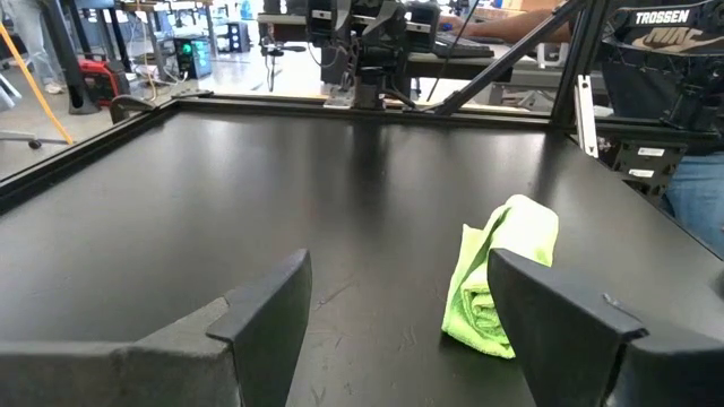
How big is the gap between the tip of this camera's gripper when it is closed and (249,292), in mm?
49

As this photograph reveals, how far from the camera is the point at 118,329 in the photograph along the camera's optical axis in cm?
25.5

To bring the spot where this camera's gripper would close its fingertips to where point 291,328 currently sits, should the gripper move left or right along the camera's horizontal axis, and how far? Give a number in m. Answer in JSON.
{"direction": "left", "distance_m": 0.028}

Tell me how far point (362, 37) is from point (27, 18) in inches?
131.67

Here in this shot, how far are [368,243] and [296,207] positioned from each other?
0.11 m

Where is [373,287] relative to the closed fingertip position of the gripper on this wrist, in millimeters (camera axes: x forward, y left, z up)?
(199, 3, -49)

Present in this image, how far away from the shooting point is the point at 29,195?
1.362 ft

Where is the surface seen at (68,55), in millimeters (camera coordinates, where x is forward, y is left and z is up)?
(2576, 2110, 1073)

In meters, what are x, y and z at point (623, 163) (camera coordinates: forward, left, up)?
(0.671, -0.479, 0.080)

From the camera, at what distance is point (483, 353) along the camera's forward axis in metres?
0.25

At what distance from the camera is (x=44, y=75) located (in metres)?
2.86

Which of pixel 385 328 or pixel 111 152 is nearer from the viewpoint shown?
pixel 385 328

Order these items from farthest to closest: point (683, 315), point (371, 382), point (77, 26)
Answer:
point (77, 26), point (683, 315), point (371, 382)

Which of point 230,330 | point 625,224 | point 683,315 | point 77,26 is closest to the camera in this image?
point 230,330

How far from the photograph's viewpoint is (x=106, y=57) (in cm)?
307.8

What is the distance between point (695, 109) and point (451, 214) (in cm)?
56.7

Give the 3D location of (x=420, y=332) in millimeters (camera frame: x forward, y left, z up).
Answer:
(267, -40, -92)

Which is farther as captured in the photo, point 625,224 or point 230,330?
point 625,224

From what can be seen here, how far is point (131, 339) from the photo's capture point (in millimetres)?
248

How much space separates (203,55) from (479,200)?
13.285 ft

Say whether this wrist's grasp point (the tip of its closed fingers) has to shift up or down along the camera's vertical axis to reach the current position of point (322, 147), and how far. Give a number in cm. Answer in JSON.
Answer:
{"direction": "up", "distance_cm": 11.8}

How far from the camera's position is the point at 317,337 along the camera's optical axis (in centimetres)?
25.9

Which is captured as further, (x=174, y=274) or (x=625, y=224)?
(x=625, y=224)

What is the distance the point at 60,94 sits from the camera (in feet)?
10.10

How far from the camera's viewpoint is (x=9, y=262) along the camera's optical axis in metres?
0.31

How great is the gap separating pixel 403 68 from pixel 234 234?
0.46m

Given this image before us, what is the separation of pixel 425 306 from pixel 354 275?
0.07 metres
